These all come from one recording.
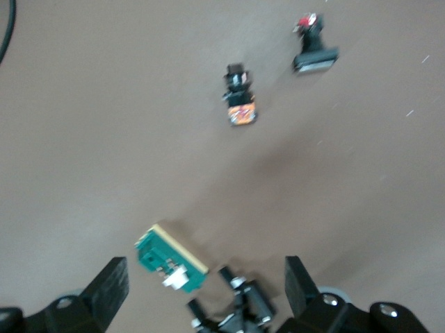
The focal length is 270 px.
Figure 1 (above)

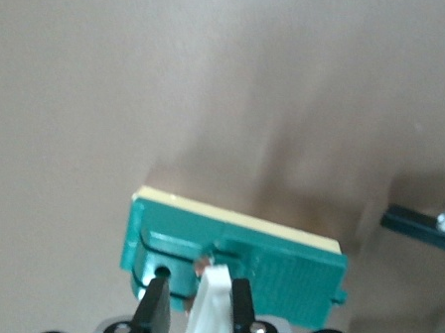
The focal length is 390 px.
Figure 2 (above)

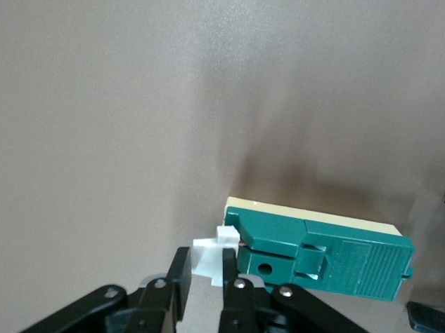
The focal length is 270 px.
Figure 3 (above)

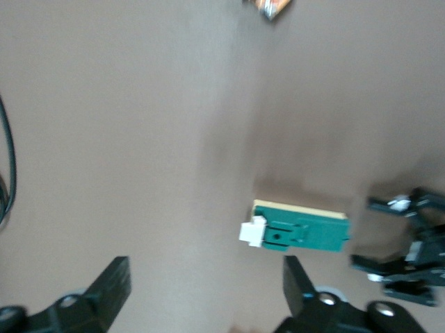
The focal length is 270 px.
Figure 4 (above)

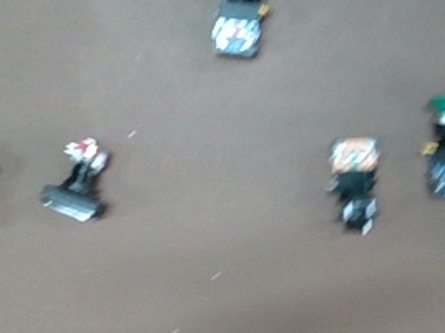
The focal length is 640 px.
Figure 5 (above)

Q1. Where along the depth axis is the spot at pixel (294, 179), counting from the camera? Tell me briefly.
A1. Maybe 55.3 centimetres.

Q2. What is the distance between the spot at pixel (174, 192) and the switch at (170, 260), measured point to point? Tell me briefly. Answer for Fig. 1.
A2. Around 10.6 centimetres.

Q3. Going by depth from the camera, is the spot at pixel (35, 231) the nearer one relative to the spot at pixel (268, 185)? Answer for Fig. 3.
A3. No

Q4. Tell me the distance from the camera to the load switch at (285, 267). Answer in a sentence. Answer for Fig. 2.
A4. It's 19.7 centimetres away.

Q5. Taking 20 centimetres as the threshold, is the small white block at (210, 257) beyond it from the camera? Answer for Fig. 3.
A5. No

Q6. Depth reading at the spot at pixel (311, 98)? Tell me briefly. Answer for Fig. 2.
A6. Somewhere near 19.8 centimetres.

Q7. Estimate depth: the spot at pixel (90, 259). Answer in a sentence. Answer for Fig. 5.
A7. The camera is 57.6 centimetres from the spot at pixel (90, 259).

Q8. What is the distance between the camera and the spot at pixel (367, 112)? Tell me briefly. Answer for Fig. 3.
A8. Looks like 16.6 centimetres.

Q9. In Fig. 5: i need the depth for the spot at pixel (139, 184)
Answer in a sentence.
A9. It's roughly 56.6 centimetres from the lens.

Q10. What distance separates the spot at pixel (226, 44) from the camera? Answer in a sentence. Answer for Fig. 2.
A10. It's 19.6 centimetres away.

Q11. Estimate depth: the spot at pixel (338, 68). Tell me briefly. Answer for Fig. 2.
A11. Somewhere near 19.2 centimetres.

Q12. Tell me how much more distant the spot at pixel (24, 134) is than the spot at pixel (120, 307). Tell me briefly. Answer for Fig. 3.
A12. Something like 9.5 centimetres.

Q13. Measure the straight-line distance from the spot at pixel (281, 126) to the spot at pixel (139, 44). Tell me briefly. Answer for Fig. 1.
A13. Close to 22.3 centimetres.

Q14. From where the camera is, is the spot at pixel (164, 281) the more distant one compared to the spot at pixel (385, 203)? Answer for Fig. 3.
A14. No

